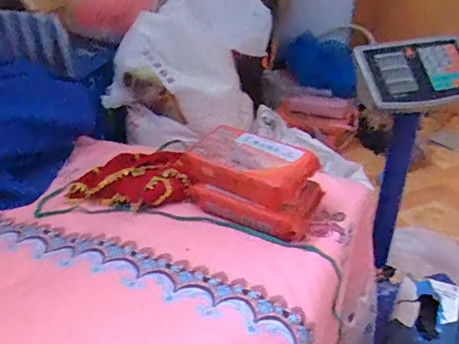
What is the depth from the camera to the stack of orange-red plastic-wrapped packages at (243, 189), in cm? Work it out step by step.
Opposite edges: (183, 154), (319, 203)
Actual size parallel to the image plane ~ 23.4 cm
Apparent size = sqrt((319 - 183)**2 + (203 - 154)**2) = 145 px
Focal length ~ 460 px
Distance from the camera = focal length * actual size / apparent size = 460 * 23.4 / 145 = 74.2 cm
